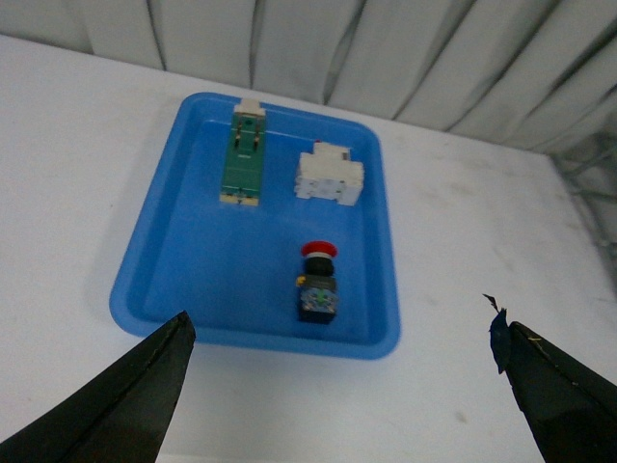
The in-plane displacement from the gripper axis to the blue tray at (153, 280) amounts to 15.6 cm to the left and 15.0 cm down.
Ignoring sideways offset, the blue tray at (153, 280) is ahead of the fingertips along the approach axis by 22.1 cm.
